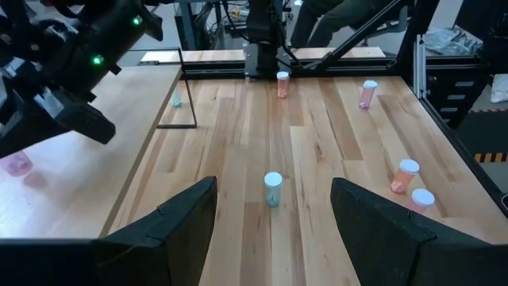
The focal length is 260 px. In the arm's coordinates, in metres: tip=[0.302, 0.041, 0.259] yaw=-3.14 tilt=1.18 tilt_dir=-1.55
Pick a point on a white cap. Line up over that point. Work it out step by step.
White cap: at (422, 197)
Going straight down, the gripper lands: below the image
Gap right in the image ≈ 0.205 m
Gap up in the image ≈ 0.142 m
Image right, in the arm's axes = (cos(yaw), sin(yaw)) = (cos(-3.14), sin(-3.14)) = (-1.000, -0.002)
Image up, in the arm's axes = (-sin(yaw), cos(yaw)) = (0.002, -1.000)
Move = gap right * image right + gap up * image up = 0.205 * (-1.000, -0.002) + 0.142 * (0.002, -1.000) = (-0.205, -0.142) m
Target = tip + move = (0.302, 0.041) + (-0.205, -0.142) = (0.097, -0.101) m
Length of the move = sqrt((-0.205)^2 + (-0.142)^2) = 0.249 m
Lined up before the move (within 0.02 m)? 0.249 >= 0.02, so no
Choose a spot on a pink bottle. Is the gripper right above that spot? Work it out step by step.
Pink bottle: at (17, 164)
Going straight down, the gripper lands: below the image
Gap right in the image ≈ -0.284 m
Gap up in the image ≈ 0.126 m
Image right, in the arm's axes = (cos(yaw), sin(yaw)) = (cos(-3.14), sin(-3.14)) = (-1.000, -0.002)
Image up, in the arm's axes = (-sin(yaw), cos(yaw)) = (0.002, -1.000)
Move = gap right * image right + gap up * image up = -0.284 * (-1.000, -0.002) + 0.126 * (0.002, -1.000) = (0.284, -0.125) m
Target = tip + move = (0.302, 0.041) + (0.284, -0.125) = (0.586, -0.084) m
Length of the move = sqrt(0.284^2 + (-0.125)^2) = 0.310 m
Lined up (within 0.02 m)? 0.310 >= 0.02, so no
